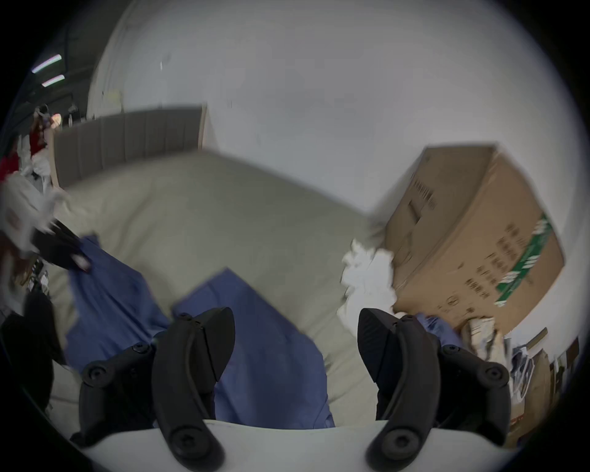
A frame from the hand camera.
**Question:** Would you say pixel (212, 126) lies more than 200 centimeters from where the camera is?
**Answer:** nope

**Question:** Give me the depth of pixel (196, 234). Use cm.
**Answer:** Pixel (196, 234) sits about 41.6 centimeters away.

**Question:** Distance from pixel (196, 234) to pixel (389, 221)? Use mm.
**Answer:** About 864 millimeters, straight-line.

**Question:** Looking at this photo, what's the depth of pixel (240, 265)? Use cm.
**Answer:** Maybe 38.7 centimeters.

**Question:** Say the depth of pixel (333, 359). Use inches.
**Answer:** Its depth is about 10.7 inches.

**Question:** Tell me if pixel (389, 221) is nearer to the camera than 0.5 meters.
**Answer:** nope

